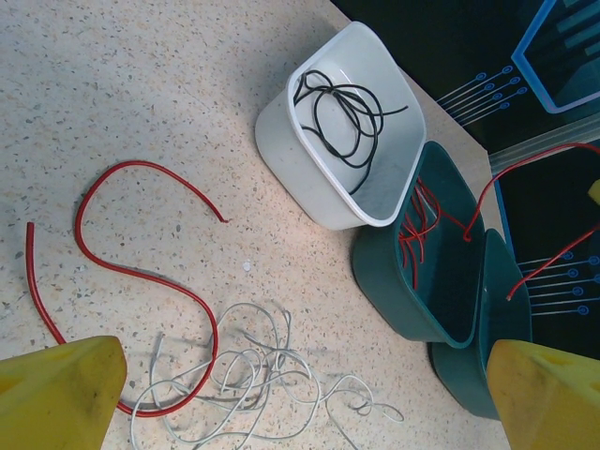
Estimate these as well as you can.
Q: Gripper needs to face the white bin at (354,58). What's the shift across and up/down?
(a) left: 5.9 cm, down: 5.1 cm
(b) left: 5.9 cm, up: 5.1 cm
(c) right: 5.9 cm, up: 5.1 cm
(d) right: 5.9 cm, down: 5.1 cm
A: (c)
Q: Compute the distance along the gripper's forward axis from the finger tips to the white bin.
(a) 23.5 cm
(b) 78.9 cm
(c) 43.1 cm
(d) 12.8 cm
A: (c)
